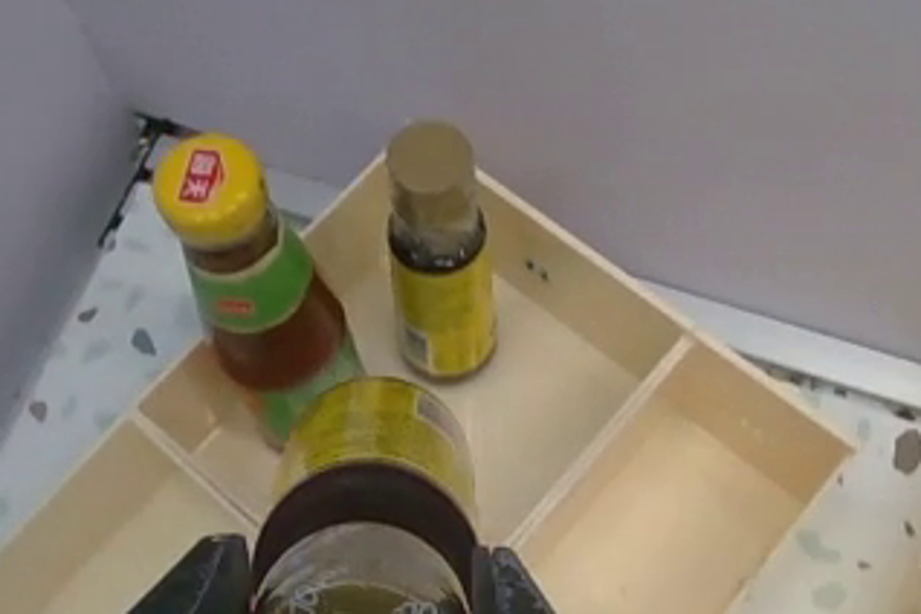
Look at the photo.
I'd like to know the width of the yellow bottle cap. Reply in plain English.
It's about 3.2cm across.

